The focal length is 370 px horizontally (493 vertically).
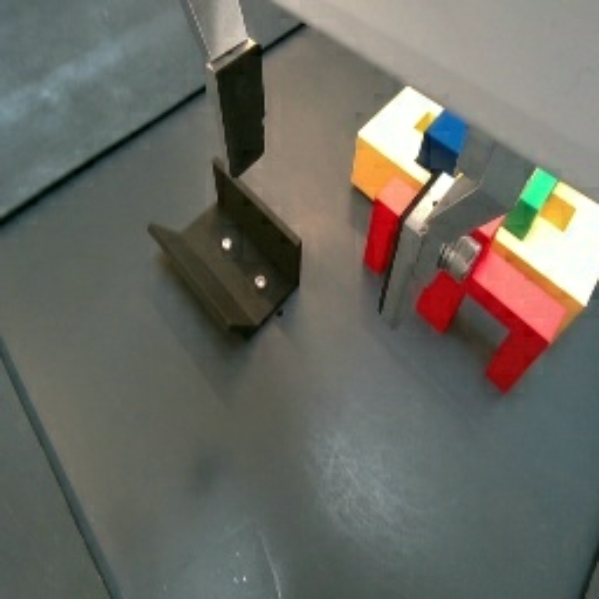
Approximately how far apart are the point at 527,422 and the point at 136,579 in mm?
314

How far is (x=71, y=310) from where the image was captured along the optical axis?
13.51 inches

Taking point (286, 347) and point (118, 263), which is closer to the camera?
point (286, 347)

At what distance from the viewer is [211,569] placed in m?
0.253

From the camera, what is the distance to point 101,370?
0.317 m

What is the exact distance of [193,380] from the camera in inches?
12.36

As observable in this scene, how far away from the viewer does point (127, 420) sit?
0.299 metres

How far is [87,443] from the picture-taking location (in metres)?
0.290

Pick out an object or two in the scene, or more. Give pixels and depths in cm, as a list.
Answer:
- fixture [237,260]: 36.4 cm
- board [394,153]: 35.9 cm

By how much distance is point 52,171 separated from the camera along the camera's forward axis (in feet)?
1.333

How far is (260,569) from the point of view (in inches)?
9.98

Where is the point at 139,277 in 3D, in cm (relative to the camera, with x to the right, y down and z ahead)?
(-15.2, -1.6, 36.1)

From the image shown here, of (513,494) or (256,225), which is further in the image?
(256,225)

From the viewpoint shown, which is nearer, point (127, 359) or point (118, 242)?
point (127, 359)

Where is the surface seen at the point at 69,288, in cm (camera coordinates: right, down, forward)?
(-21.9, -0.8, 35.4)

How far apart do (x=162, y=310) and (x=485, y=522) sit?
300 millimetres

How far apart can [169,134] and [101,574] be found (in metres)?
0.362

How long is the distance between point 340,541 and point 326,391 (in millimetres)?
87
